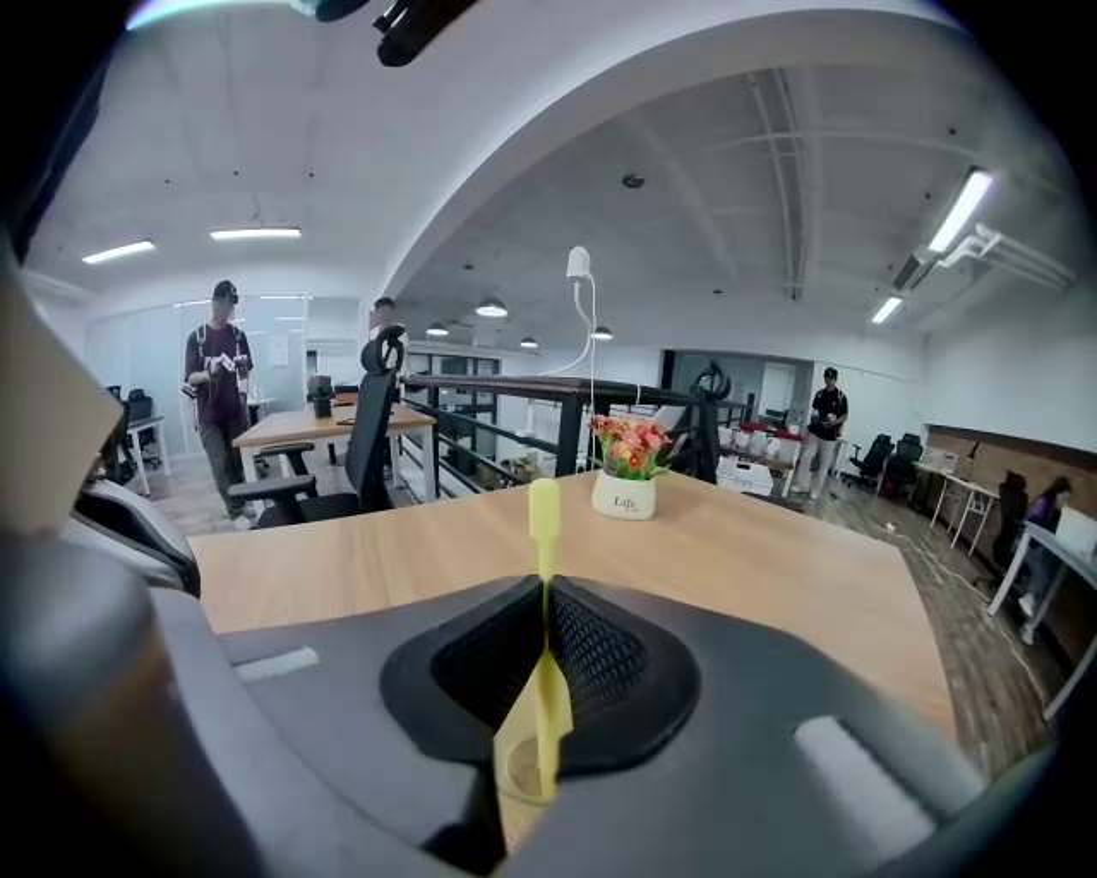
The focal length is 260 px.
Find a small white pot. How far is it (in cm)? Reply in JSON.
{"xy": [619, 498], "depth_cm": 45.8}
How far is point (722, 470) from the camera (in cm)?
106.5
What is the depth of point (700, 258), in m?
3.38
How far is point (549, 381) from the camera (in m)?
0.83
